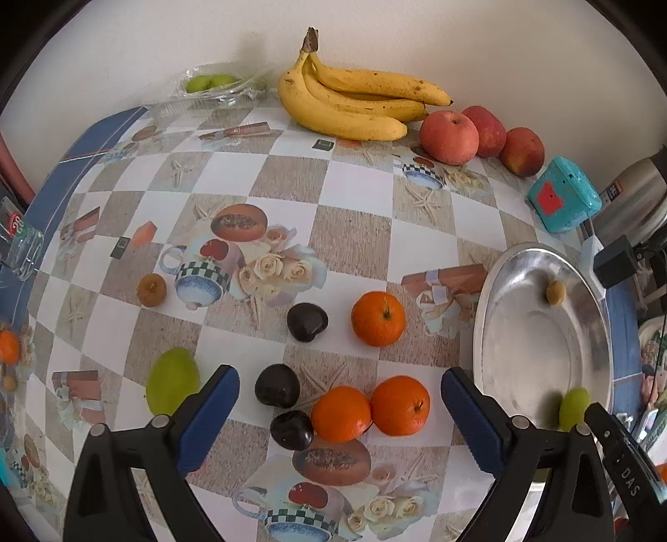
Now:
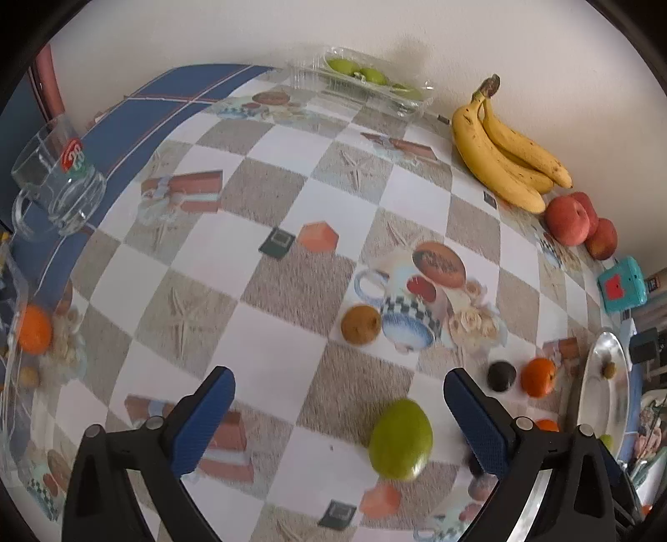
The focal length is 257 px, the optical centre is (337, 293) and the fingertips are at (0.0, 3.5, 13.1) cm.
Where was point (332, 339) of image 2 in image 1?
[143, 307]
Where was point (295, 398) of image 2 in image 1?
[122, 356]
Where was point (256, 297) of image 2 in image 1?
[106, 288]
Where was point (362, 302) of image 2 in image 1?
[155, 273]
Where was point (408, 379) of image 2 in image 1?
[196, 332]
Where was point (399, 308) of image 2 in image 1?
[191, 271]
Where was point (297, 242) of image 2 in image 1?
[131, 242]
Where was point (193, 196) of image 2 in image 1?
[83, 231]
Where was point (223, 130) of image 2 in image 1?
[103, 175]
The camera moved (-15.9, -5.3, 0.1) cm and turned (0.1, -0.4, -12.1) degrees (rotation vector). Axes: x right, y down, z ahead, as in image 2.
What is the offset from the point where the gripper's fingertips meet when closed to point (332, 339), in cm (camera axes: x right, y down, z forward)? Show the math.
Same point in image 1: (143, 307)
Lens distortion: too large to triangulate
Depth by eye ~ 17.1 cm
Right of the camera = (x - centre x) * depth / focal length = (332 - 337) * 17.1 / 257 = -0.3 cm
Down from the camera = (y - centre y) * depth / focal length = (339 - 293) * 17.1 / 257 = 3.1 cm
Offset = (right, down, depth) - fingertips = (-0.3, 3.1, 17.1) - (0.0, 3.5, 13.1) = (-0.3, -0.4, 4.0) cm
Between the fingers? no
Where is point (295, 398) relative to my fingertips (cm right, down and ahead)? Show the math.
Same point in image 1: (122, 356)
Lens distortion: too large to triangulate
Depth by eye ~ 15.3 cm
Right of the camera ~ -2.7 cm
Down from the camera ~ 6.7 cm
Offset = (right, down, depth) - fingertips = (-2.7, 6.7, 15.3) - (0.0, 3.5, 13.1) = (-2.7, 3.2, 2.2) cm
Between the fingers? no
